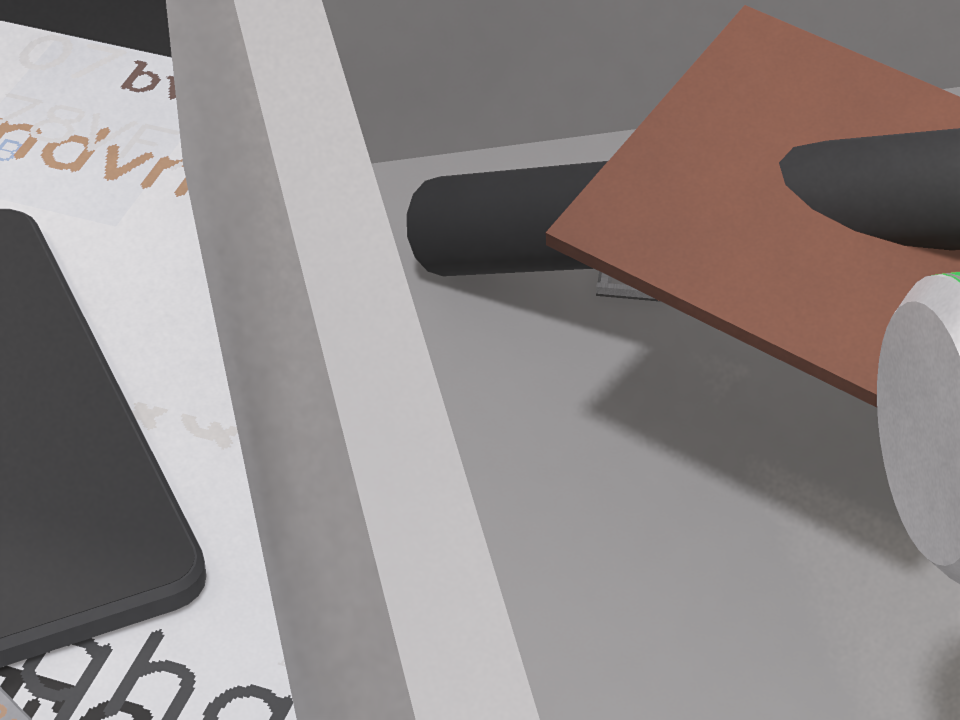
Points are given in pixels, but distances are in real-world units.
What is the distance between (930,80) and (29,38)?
0.255m

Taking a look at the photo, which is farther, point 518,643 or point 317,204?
point 518,643

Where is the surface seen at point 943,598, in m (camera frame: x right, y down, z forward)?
(0.100, 0.052, 0.504)

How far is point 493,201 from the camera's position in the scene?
0.554m

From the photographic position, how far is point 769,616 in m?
0.501

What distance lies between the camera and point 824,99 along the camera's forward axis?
20.03 inches

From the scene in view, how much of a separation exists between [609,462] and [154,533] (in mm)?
105

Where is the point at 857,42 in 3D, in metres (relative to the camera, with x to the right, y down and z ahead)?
(0.102, -0.085, 0.627)

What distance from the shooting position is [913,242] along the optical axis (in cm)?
48.0

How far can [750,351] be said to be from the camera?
1.849ft

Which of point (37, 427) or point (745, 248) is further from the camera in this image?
point (37, 427)

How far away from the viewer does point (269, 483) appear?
46.0 centimetres

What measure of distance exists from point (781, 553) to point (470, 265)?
0.108m

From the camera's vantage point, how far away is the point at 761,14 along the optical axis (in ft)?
1.725

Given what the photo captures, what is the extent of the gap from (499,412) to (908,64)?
17.1 centimetres

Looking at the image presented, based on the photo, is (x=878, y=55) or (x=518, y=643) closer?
(x=518, y=643)

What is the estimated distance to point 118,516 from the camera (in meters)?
0.515
